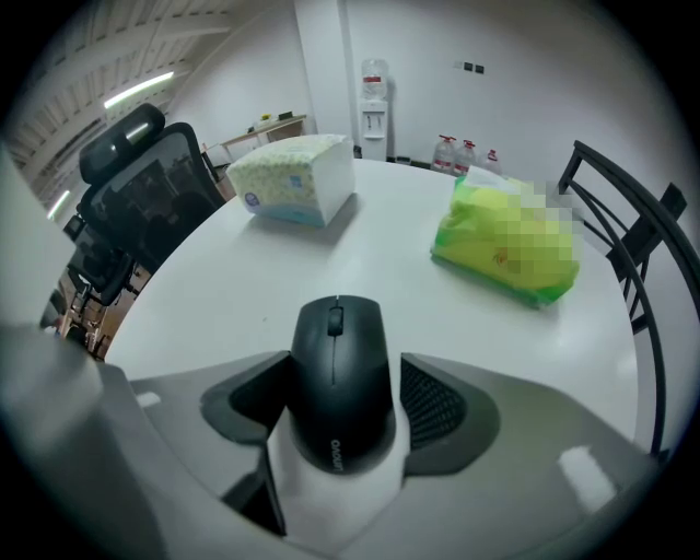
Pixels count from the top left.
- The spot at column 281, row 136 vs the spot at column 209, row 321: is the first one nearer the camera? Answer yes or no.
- no
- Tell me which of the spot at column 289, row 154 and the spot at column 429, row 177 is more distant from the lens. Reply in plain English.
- The spot at column 429, row 177 is deeper.
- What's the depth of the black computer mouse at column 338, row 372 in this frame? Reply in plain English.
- Estimated at 85 millimetres.
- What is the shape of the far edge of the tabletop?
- Curved and rounded
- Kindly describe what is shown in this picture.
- A wide-angle view shows a gripper around a black computer mouse on a white table, with two soft packages beyond it, chairs on either side and a water dispenser against the far wall.
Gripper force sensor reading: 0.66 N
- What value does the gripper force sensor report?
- The gripper force sensor reports 0.66 N.
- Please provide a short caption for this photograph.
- A black computer mouse sits between gripper jaws on a white table.
